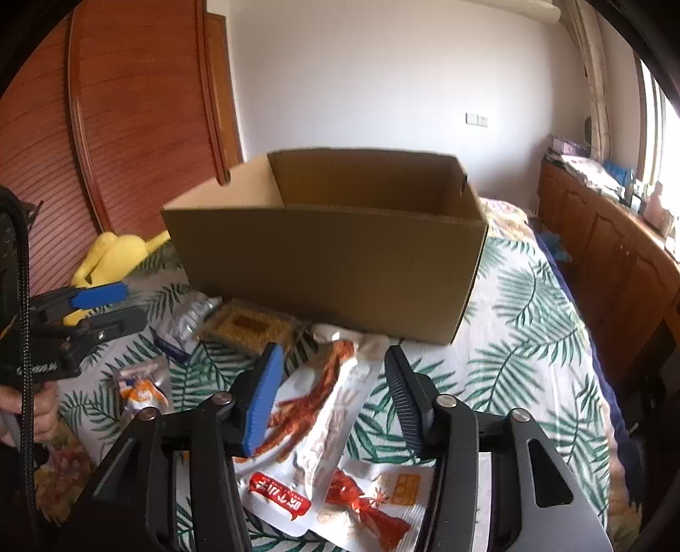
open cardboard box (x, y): (331,263)
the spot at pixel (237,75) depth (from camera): 1592 millimeters
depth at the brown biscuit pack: 230 millimeters
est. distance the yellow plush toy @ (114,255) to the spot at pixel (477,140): 2151 millimeters
